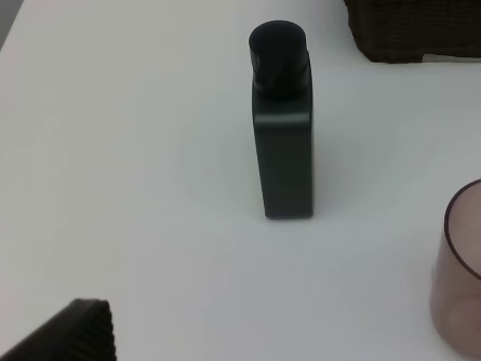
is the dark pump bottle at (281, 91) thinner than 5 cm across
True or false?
true
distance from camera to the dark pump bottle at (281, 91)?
35.1 cm
